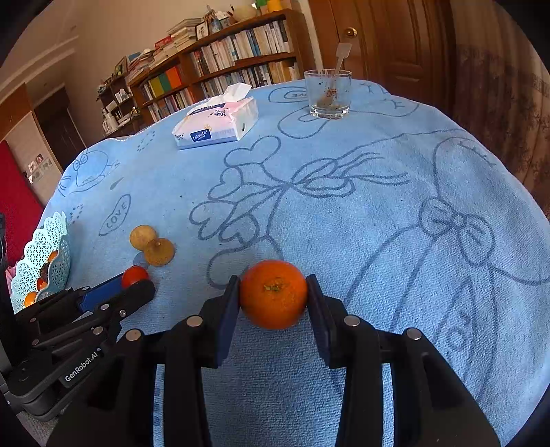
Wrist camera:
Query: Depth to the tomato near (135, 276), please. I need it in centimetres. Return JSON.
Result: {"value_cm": 14.4}
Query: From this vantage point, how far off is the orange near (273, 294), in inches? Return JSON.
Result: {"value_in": 3.9}
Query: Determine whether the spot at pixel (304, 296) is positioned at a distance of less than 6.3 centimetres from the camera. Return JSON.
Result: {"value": false}
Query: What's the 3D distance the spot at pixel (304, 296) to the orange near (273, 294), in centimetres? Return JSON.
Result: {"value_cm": 1.7}
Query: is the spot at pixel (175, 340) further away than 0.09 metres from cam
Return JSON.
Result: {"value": false}
